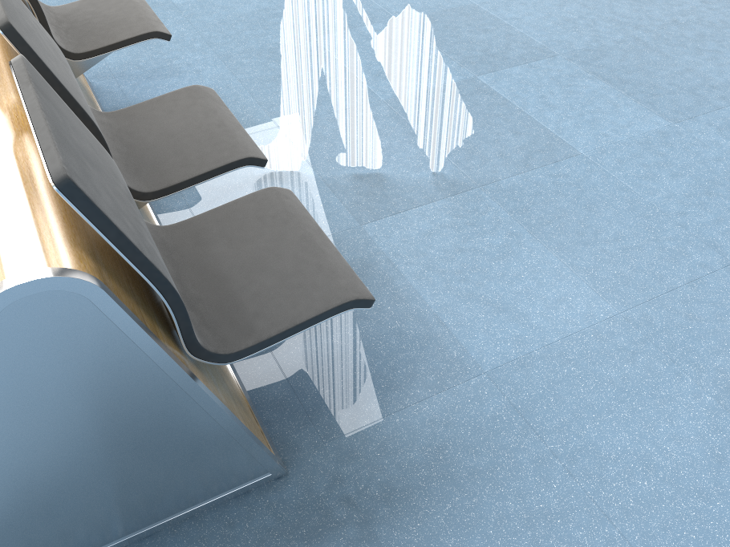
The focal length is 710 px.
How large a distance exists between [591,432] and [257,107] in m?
1.97

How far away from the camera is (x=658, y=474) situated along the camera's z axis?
1.73 meters

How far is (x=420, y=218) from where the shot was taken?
247 centimetres

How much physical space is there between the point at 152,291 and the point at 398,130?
5.32ft

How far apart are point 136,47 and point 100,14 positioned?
69 cm

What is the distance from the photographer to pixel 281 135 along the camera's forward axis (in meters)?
2.59

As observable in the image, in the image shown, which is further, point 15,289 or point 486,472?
point 486,472

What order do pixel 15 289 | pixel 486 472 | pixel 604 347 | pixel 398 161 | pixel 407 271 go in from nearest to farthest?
1. pixel 15 289
2. pixel 486 472
3. pixel 604 347
4. pixel 407 271
5. pixel 398 161

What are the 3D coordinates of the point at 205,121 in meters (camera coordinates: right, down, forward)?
(-0.48, -0.46, 2.16)

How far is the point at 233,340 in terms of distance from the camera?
1532 mm

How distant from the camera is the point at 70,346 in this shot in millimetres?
1191

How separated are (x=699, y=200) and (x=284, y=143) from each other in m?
1.53

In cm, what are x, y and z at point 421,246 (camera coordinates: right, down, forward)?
(19, -9, 236)

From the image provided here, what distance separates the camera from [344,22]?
7.54 ft

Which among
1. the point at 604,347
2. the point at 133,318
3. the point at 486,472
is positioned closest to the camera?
the point at 133,318

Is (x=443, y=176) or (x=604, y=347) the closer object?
(x=604, y=347)

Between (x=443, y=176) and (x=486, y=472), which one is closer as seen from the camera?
(x=486, y=472)

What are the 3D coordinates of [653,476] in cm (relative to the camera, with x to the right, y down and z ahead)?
(70, 49, 172)

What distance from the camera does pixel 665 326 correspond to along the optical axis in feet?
6.87

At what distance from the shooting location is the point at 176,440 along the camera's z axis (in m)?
1.47

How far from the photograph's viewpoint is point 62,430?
1.30 metres

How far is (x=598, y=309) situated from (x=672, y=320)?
0.70 ft

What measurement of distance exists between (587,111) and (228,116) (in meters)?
1.62
